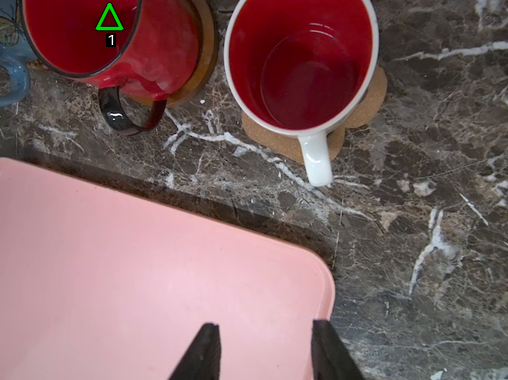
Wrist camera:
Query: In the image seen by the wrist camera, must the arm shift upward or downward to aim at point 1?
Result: It's up.
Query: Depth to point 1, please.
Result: Estimated at 9.3 inches.
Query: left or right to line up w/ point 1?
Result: For point 1, it's left.
